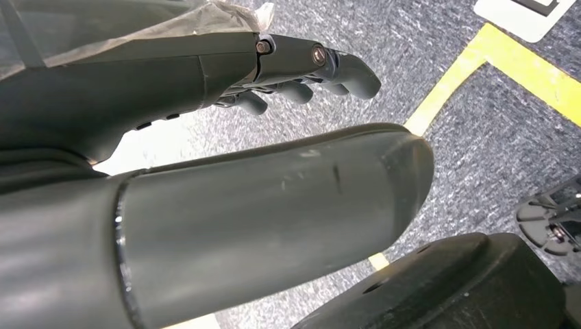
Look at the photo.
Measured from the camera, the spot at pixel [564, 153] is 0.32 m away.
The distance between the camera and the spot at pixel [397, 49] comes out to 0.41 m.
A straight line from the spot at pixel [475, 195] to the spot at pixel [530, 171] would be 0.07 m long.
Comparing how far the spot at pixel [536, 139] and the spot at pixel [359, 33] are from the camera, the farther is the spot at pixel [359, 33].
